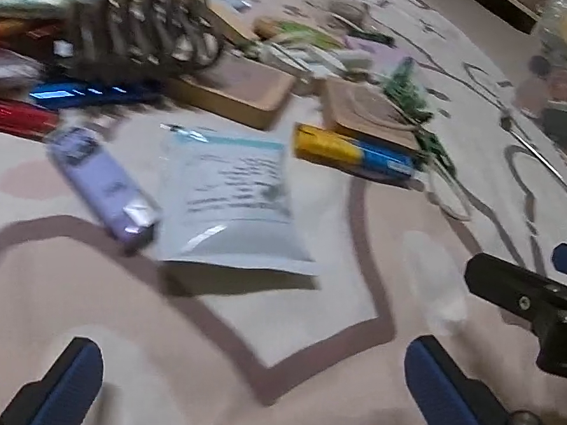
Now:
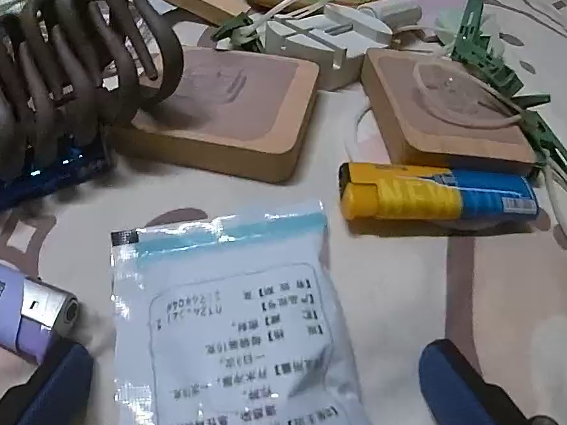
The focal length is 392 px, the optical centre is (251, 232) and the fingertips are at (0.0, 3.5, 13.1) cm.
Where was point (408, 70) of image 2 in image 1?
[346, 88]
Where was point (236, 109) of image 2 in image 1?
[243, 86]
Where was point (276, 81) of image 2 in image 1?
[267, 78]
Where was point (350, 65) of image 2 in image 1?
[313, 82]
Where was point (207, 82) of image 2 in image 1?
[228, 69]
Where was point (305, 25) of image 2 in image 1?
[291, 53]
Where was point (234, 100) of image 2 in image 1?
[242, 81]
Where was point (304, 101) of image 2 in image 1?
[283, 91]
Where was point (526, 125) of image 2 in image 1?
[421, 135]
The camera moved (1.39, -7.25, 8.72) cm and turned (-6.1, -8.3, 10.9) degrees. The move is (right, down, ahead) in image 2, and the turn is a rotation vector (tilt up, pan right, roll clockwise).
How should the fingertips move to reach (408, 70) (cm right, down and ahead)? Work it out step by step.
Match in image 1: (346, 88)
Lens distortion: significant, but it mostly cancels in the depth
Without the rotation = (346, 88) rotated by (6.1, 8.3, -10.9) degrees = (378, 8)
Disparity in y = 8 - 70 = -62 px
Pixels from centre = 8 - 232 = -224 px
Depth = (focal length * move down - pixels from centre * move ahead) / disparity = (392 * (-7.25) - (-224) * 8.72) / (-62) = (-2842 - (-1953.28)) / (-62) = -888.72 / (-62) = 14.3 cm
Right of the camera: about 6.6 cm
Down from the camera: about -6.8 cm
From the fingertips = (right, down, depth) - fingertips = (6.6, -6.8, 14.3) - (0.0, 3.5, 13.1) = (6.6, -10.3, 1.2) cm
If I closed now, would that point be between the fingertips? no
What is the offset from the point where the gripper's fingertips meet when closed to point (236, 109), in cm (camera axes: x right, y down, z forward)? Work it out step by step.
Match in image 1: (243, 86)
Lens distortion: too large to triangulate
Depth: about 13.7 cm
Right of the camera: about -0.6 cm
Down from the camera: about -4.5 cm
From the fingertips = (right, down, depth) - fingertips = (-0.6, -4.5, 13.7) - (0.0, 3.5, 13.1) = (-0.6, -8.0, 0.6) cm
If I closed now, would that point be between the fingertips? no
